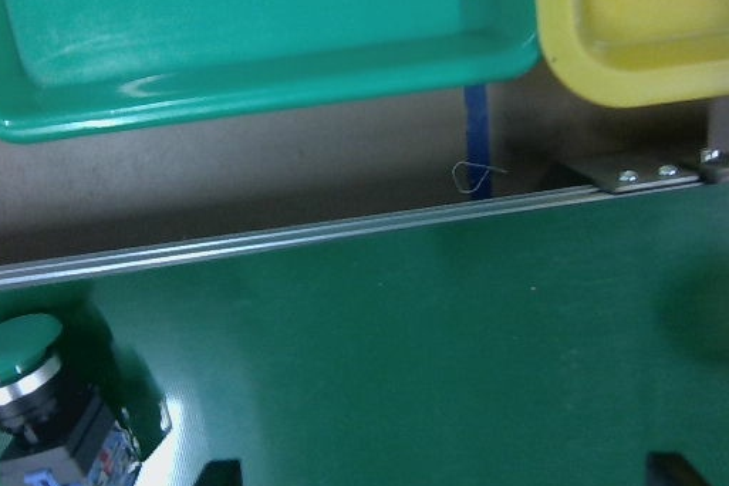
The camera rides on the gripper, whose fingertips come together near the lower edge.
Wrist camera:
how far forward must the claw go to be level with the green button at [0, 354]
6.9 centimeters
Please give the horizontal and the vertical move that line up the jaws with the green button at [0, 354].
14.7 centimeters to the left; 0.8 centimeters up
